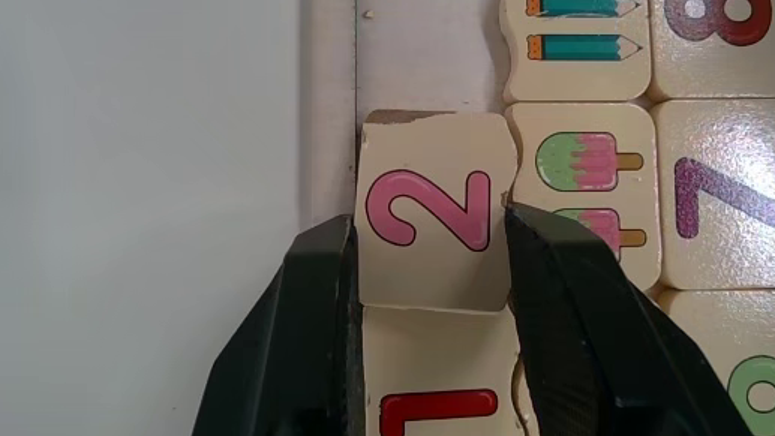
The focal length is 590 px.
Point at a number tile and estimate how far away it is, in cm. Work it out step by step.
Position in the image: (729, 153)
Edge pixels: (725, 101), (736, 288)
Size in the image = sqrt((736 - 725)^2 + (288 - 101)^2) = 187 px
Real size ≈ 3.5 cm
Depth = focal length * real size / size in the image = 590 * 3.5 / 187 = 11.0 cm
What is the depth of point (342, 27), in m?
0.110
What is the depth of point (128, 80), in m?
0.110
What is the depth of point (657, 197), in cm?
10.7
